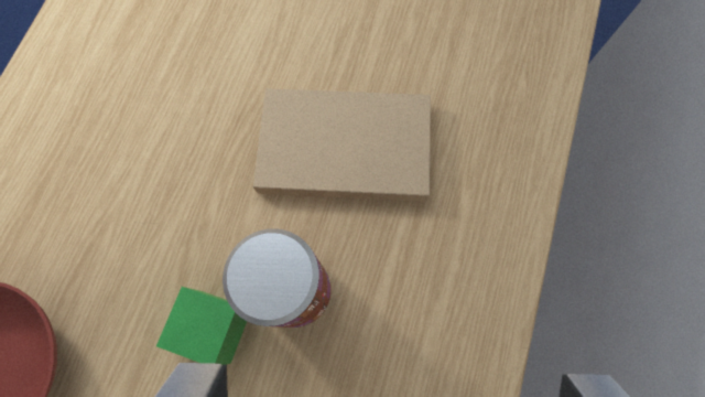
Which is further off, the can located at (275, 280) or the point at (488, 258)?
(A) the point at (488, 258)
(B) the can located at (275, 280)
(A) the point at (488, 258)
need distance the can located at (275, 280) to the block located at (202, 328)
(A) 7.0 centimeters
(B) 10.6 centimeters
(B) 10.6 centimeters
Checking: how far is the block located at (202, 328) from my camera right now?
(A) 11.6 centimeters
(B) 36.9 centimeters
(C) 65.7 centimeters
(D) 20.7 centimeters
(B) 36.9 centimeters
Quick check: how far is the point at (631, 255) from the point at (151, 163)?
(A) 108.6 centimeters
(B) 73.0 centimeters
(B) 73.0 centimeters
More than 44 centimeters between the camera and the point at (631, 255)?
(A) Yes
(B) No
(A) Yes
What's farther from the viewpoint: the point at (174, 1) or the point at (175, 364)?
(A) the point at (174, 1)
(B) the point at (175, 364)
(A) the point at (174, 1)
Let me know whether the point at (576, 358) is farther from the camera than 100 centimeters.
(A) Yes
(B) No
(B) No
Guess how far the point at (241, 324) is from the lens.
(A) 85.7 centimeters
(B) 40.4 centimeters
(B) 40.4 centimeters
